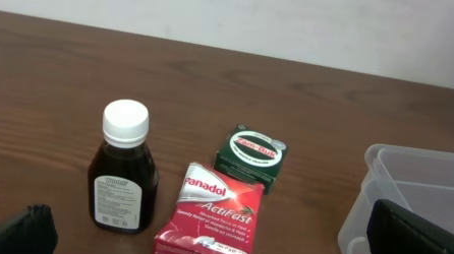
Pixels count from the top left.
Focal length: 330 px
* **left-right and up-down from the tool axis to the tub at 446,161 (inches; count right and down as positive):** 8, 3
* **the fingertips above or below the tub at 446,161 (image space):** below
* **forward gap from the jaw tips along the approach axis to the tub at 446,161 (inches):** 6
